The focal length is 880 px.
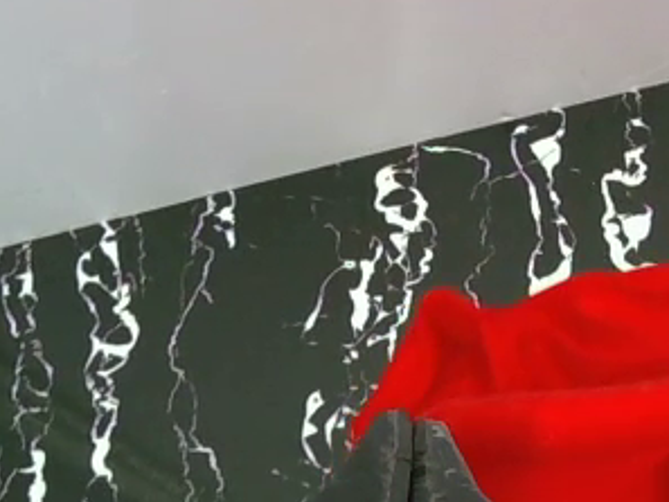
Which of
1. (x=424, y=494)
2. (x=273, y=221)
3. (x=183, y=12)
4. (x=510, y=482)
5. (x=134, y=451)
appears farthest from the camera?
(x=273, y=221)

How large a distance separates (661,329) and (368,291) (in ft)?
0.461

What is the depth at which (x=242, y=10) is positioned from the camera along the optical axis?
38.0 cm

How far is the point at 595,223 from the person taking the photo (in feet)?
1.310

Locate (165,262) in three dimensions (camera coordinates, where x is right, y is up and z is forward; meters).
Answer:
(-0.086, -0.007, 0.467)

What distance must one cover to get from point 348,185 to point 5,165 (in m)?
0.167

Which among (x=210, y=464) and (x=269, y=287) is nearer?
(x=210, y=464)

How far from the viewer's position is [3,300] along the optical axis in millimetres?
488

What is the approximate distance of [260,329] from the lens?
42.6cm

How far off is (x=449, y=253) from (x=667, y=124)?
4.83 inches

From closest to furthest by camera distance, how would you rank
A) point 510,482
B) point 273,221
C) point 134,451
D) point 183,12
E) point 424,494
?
point 424,494 → point 510,482 → point 183,12 → point 134,451 → point 273,221

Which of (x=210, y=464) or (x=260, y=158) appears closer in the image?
(x=210, y=464)

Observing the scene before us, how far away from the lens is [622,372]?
331mm

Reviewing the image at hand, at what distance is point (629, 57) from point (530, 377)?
170mm

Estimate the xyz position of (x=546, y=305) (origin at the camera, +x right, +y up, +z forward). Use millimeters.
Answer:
(88, -22, 358)

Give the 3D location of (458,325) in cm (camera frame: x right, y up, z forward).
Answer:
(5.3, -3.2, 36.9)

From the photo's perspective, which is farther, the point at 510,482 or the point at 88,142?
the point at 88,142

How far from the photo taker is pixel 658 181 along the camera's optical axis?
0.401m

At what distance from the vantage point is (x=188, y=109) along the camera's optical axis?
427 mm

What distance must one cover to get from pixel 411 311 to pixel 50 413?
18.4 cm

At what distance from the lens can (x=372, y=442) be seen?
0.430 feet

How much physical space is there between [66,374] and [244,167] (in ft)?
0.450

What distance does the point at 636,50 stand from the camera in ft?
1.348
